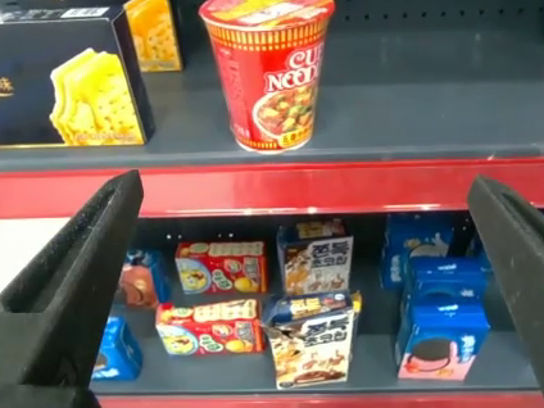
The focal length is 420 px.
<question>The surface at x=267, y=271 is further than the surface at x=211, y=163 by how much? I need it in millimetres. Roughly is fine. Number only.</question>
<answer>367</answer>
<question>Is the camera more than 60 mm away from the surface at x=84, y=339?</question>
<answer>Yes.</answer>
<question>What's the camera's distance to the surface at x=118, y=330? I need it in millimetres. Roughly is fine. Number only.</question>
<answer>540</answer>
<question>Would the surface at x=271, y=35 be farther from the viewpoint than the surface at x=112, y=343?</question>
<answer>No.</answer>
<question>If I'm looking through this camera, how far away is the surface at x=492, y=84? I need it in millimetres. Roughly is fine. Number only.</question>
<answer>393</answer>
